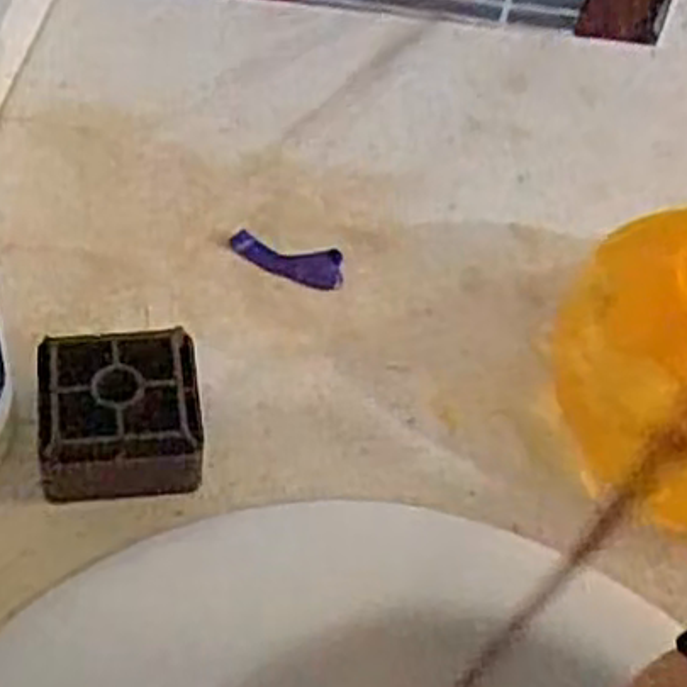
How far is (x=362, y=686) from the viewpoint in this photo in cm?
53.0

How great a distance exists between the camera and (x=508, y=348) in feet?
2.105

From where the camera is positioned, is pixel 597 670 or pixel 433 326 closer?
pixel 597 670

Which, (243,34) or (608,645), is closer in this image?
(608,645)

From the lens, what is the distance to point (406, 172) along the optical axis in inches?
28.90

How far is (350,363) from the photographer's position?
0.624 meters

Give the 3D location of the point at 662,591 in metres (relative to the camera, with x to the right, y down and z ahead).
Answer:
(0.147, 0.114, 0.552)

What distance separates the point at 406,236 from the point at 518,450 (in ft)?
0.533

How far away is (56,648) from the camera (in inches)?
19.57

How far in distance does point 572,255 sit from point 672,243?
0.127 meters

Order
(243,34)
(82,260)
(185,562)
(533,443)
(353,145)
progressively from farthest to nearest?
(243,34)
(353,145)
(82,260)
(533,443)
(185,562)

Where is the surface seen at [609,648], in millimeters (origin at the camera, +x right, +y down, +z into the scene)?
(122, 140, 548)

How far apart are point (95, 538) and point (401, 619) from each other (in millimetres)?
148

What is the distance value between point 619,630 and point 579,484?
0.235ft

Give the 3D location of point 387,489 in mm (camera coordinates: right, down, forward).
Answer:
(21, 72, 571)

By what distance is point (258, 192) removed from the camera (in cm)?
70.7

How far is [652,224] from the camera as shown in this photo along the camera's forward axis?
1.946 ft

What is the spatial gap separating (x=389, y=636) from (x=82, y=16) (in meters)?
0.532

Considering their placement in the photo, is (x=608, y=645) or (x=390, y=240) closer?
(x=608, y=645)

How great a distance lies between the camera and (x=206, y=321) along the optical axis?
2.077 ft

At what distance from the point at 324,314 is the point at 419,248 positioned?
0.083 m

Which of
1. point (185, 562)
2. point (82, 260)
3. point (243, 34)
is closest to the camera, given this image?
point (185, 562)

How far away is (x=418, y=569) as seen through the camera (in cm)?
54.6
